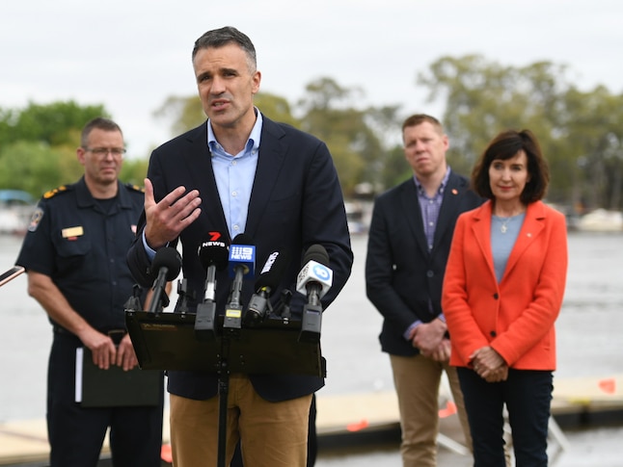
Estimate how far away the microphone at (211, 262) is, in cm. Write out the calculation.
Edges: (213, 231), (208, 340)
True size across the line of sight ≈ 37.7 cm
Apparent size = √((213 − 208)² + (340 − 231)²) = 109 px
Focal length ≈ 920 px
Distance from the camera = focal length × true size / apparent size = 920 × 37.7 / 109 = 318.2 cm
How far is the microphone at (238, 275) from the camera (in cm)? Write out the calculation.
Edges: (242, 234), (235, 332)
True size across the line of sight ≈ 34.8 cm
Apparent size = √((242 − 235)² + (332 − 234)²) = 98 px
Distance from the camera = focal length × true size / apparent size = 920 × 34.8 / 98 = 326.7 cm
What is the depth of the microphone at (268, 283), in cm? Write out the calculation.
Edges: (273, 251), (261, 321)
True size across the line of sight ≈ 25.0 cm
Apparent size = √((273 − 261)² + (321 − 251)²) = 71 px
Distance from the camera = focal length × true size / apparent size = 920 × 25.0 / 71 = 323.9 cm
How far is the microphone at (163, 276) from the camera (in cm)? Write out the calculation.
Edges: (170, 246), (156, 313)
True size across the line of sight ≈ 24.9 cm
Apparent size = √((170 − 156)² + (313 − 246)²) = 68 px
Distance from the camera = focal length × true size / apparent size = 920 × 24.9 / 68 = 336.9 cm
